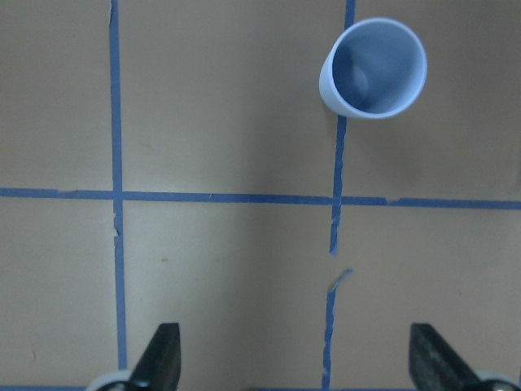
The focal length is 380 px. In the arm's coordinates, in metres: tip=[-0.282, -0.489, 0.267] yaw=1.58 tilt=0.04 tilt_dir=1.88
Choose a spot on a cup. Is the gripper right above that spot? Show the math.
Cup: pixel (373, 73)
Going straight down, the gripper lands at: (266, 223)
Gap right in the image: about 0.113 m
Gap up in the image: about 0.160 m
Image right, in the arm's axes = (cos(yaw), sin(yaw)) = (cos(1.58), sin(1.58)) = (-0.009, 1.000)
Image up, in the arm's axes = (-sin(yaw), cos(yaw)) = (-1.000, -0.009)
Move = gap right * image right + gap up * image up = 0.113 * (-0.009, 1.000) + 0.160 * (-1.000, -0.009) = (-0.161, 0.112) m
Target = tip + move = (-0.282, -0.489) + (-0.161, 0.112) = (-0.443, -0.377) m
Distance to move = sqrt((-0.161)^2 + 0.112^2) = 0.196 m
Lined up (within 0.02 m)? 0.196 >= 0.02, so no
